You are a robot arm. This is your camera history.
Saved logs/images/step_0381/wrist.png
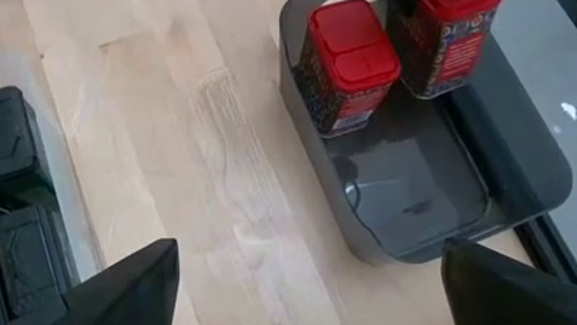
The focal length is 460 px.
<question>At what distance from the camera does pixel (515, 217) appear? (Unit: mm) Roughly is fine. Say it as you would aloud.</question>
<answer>Three hundred thirty-three millimetres</answer>
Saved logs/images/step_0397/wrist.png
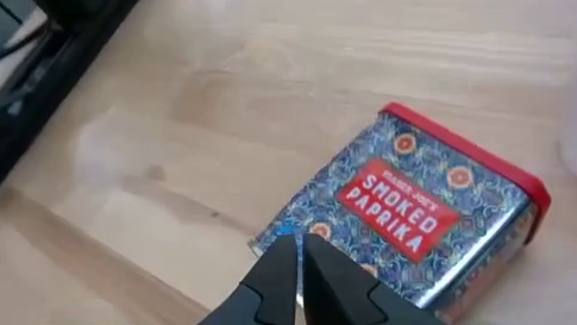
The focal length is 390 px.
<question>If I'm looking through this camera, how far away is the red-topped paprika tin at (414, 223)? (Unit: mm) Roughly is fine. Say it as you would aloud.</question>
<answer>One hundred twenty-eight millimetres</answer>
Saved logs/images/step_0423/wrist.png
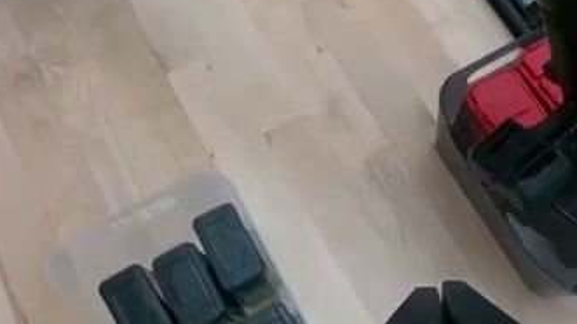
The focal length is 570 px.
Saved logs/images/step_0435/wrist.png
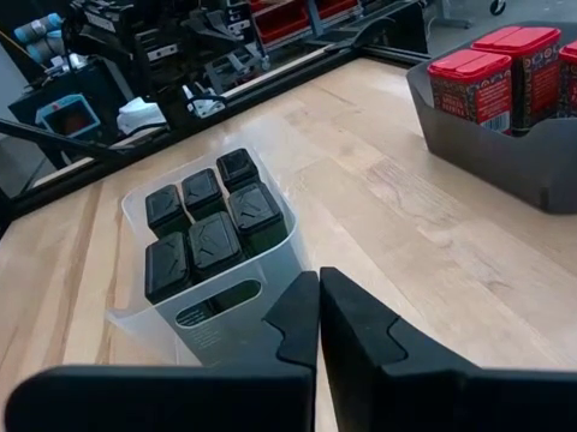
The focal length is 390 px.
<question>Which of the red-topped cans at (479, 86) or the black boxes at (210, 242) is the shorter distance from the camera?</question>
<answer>The black boxes</answer>
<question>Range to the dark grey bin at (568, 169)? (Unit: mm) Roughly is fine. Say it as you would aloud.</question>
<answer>Two hundred fifty-seven millimetres</answer>
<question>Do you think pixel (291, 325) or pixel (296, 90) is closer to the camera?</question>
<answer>Pixel (291, 325)</answer>
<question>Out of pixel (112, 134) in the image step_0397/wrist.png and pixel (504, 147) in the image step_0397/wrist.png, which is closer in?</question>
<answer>Pixel (504, 147) in the image step_0397/wrist.png</answer>
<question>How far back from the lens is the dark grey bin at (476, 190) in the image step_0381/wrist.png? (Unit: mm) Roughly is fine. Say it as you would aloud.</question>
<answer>Three hundred seventy-six millimetres</answer>
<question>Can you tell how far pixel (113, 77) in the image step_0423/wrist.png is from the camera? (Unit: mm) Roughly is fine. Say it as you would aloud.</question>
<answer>Five hundred forty-seven millimetres</answer>
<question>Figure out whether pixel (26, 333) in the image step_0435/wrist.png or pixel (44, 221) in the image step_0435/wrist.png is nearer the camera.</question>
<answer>Pixel (26, 333) in the image step_0435/wrist.png</answer>
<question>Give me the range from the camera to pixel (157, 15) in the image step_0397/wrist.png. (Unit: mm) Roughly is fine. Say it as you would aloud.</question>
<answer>Three hundred forty-seven millimetres</answer>
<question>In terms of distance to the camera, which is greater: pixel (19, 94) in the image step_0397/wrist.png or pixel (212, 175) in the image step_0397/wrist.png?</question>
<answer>Pixel (19, 94) in the image step_0397/wrist.png</answer>
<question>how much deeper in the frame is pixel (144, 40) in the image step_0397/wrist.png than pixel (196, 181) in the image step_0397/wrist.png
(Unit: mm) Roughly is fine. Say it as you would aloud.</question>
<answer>One hundred six millimetres</answer>
